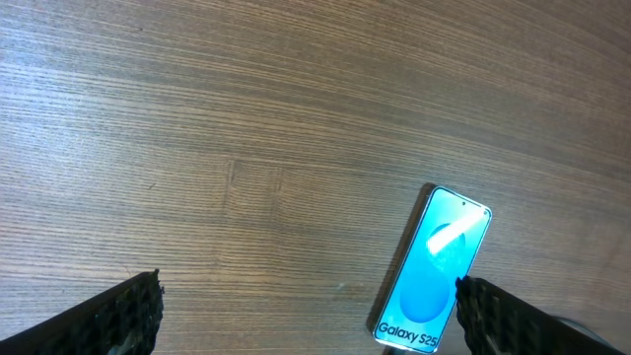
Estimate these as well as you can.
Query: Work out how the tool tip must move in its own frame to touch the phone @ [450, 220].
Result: It's 12.0 centimetres to the right, 8.7 centimetres down and 16.9 centimetres forward.
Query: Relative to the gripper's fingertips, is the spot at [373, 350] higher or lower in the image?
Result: The spot at [373, 350] is lower in the image.
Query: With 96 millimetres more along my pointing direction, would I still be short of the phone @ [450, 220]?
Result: Yes
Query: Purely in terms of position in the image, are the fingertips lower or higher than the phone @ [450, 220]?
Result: The fingertips are lower in the image.
